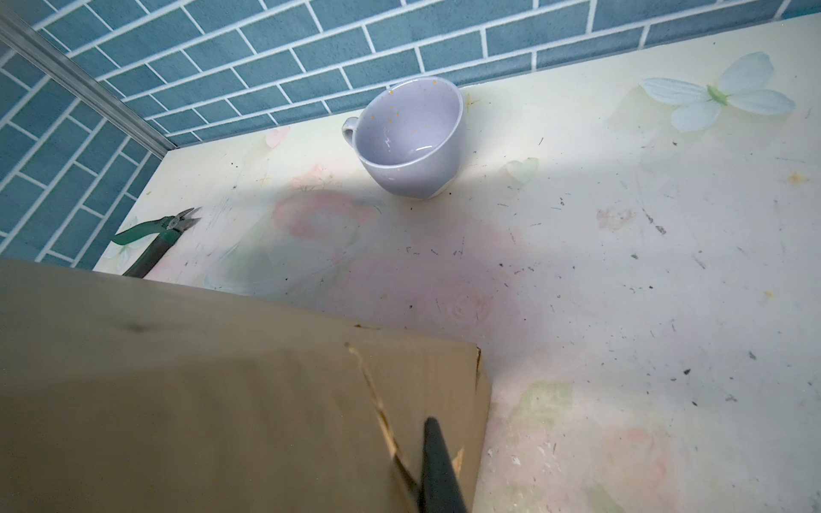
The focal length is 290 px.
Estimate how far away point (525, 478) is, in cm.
20.6
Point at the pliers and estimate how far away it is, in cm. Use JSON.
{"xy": [172, 225], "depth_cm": 48.2}
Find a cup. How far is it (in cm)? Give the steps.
Pixel: (406, 134)
Edge pixels: (383, 91), (452, 181)
Span in the image = √((452 - 383)² + (181 - 91)²) = 113 px
Physical span ≈ 12.8 cm
Distance from the camera = focal length · physical span / span in the image = 290 · 12.8 / 113 = 32.8 cm
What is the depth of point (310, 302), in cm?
33.6
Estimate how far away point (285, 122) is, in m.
0.577
